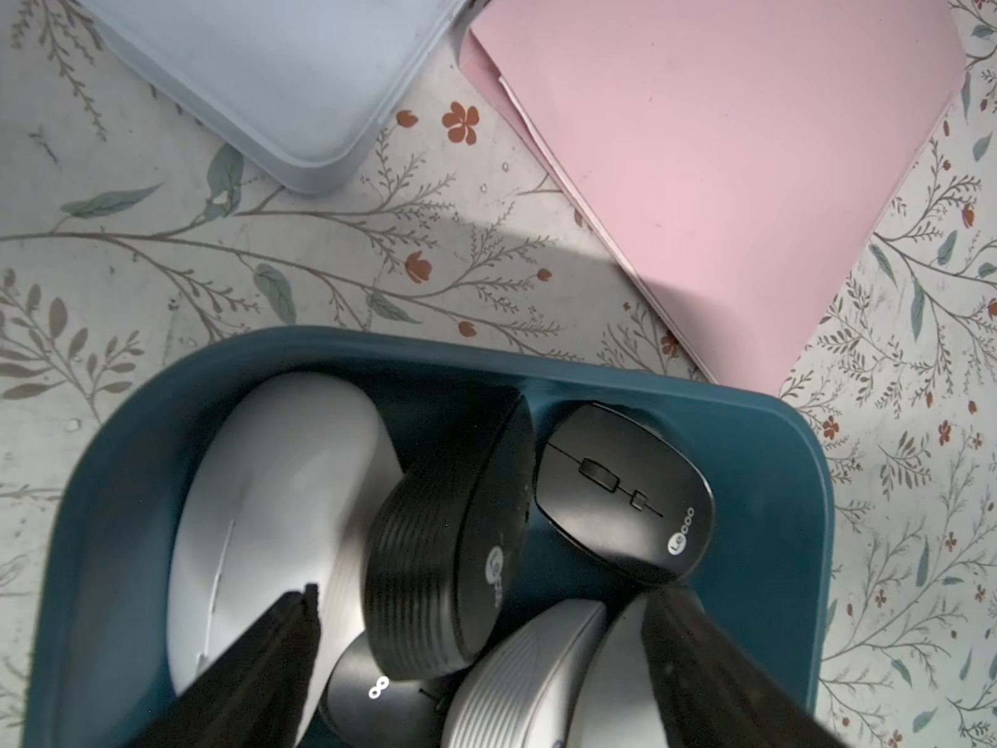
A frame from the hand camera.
Prompt: Report the distance the white mouse at (272, 493) lies ahead of the fingertips along the gripper's heading. (in cm) Leave out the unit.
Response: 2.5

Prompt: You're looking through the wrist camera. How would you move to aim straight at the white mouse at (272, 493), in cm? Leave out the unit. Use signs: + is right and up.
Response: -5.5, +1.0

Prompt: What side-to-side motion aligns the claw with the grey-white mouse at (524, 674), in cm? Leave out the unit. Count right as positive.
Response: +1.7

